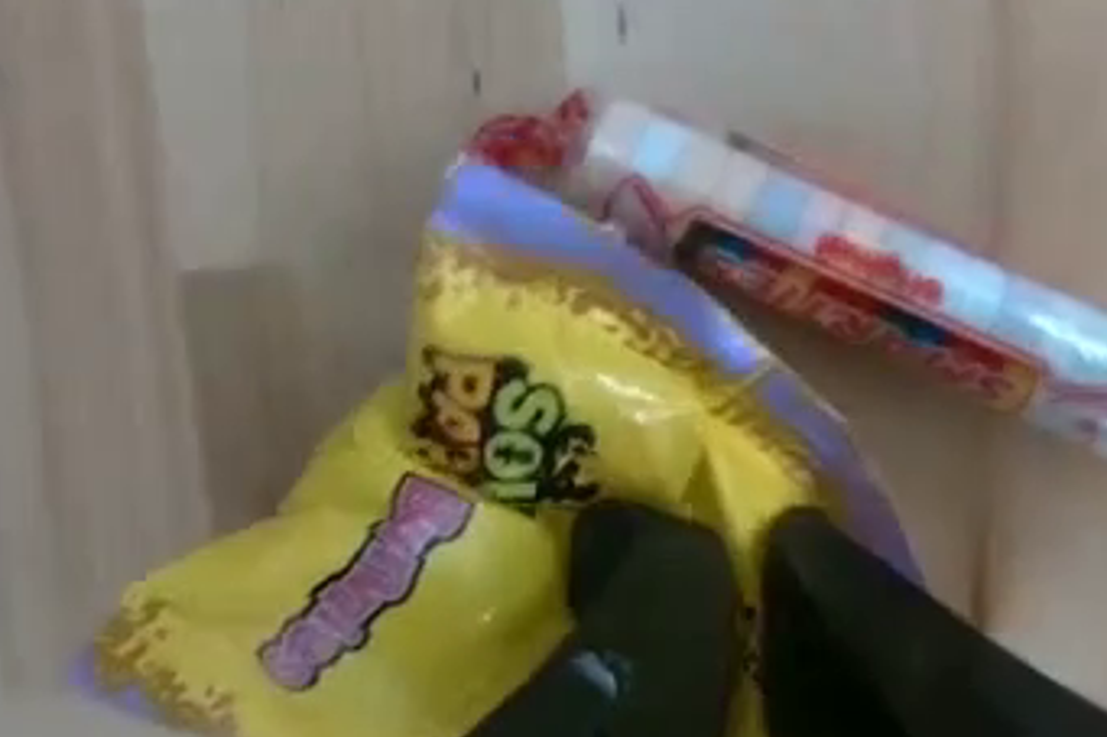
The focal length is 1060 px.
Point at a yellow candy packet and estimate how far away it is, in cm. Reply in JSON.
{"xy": [391, 566], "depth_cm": 9.4}
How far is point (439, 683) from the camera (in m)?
0.095
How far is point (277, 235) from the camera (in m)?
0.106
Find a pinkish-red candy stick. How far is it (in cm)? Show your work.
Location: (874, 290)
Edges: (858, 338), (911, 224)
Apparent span = sqrt((911 - 858)^2 + (338 - 224)^2) = 126 px
Actual span ≈ 1.1 cm
Depth = focal length * actual span / apparent span = 1060 * 1.1 / 126 = 9.3 cm
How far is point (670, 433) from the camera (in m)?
0.093
